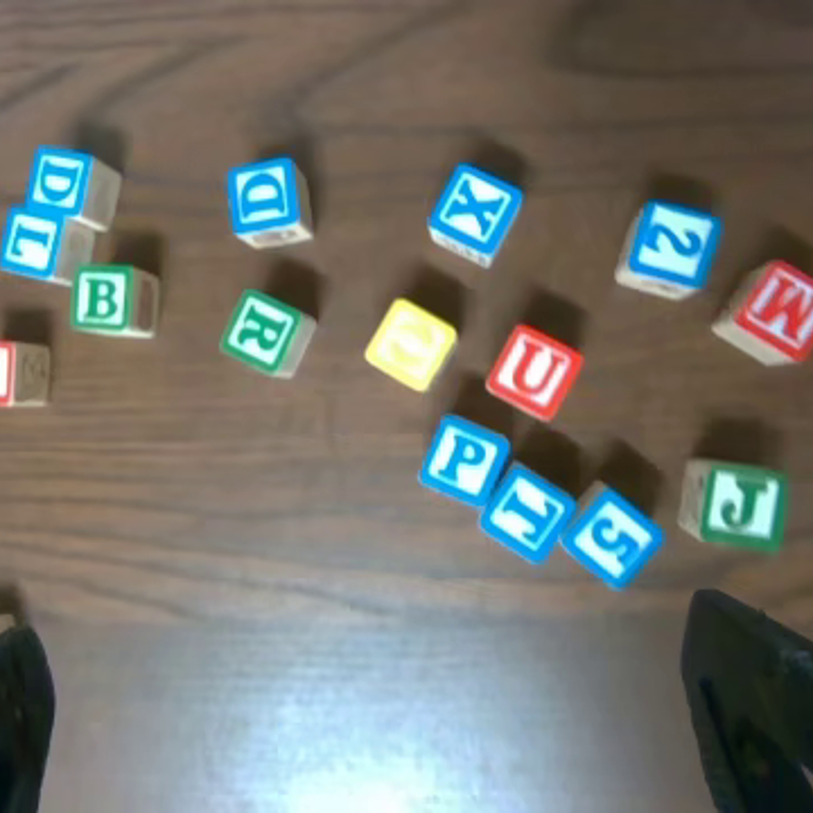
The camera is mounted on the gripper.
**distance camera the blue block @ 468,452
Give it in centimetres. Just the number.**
30.6

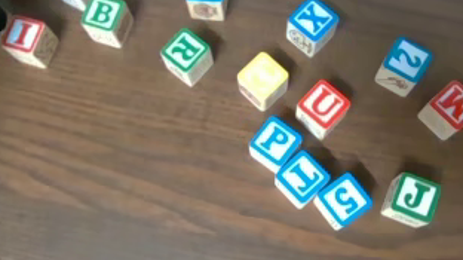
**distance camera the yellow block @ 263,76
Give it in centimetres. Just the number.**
37.6

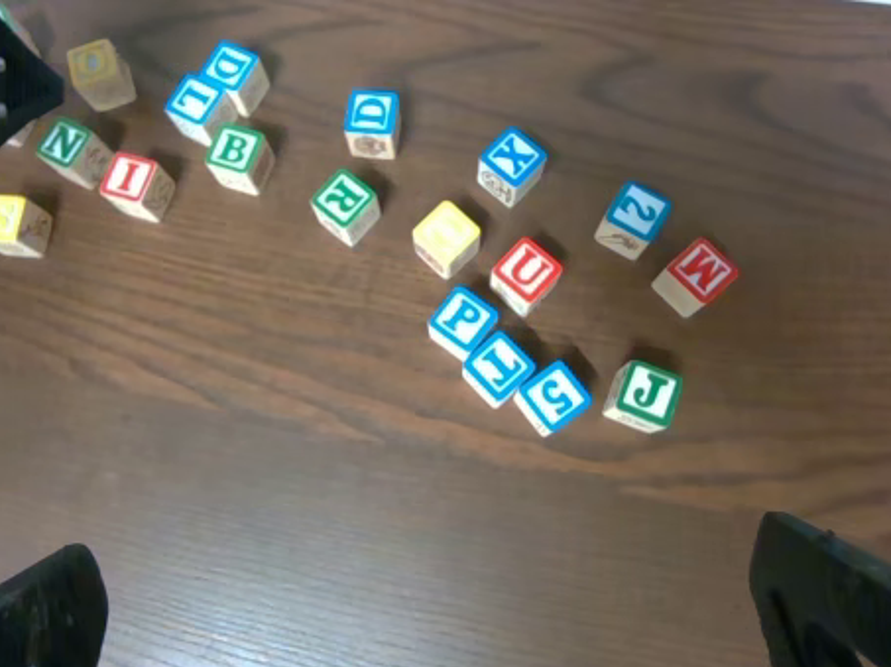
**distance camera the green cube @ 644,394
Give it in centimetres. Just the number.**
34.8

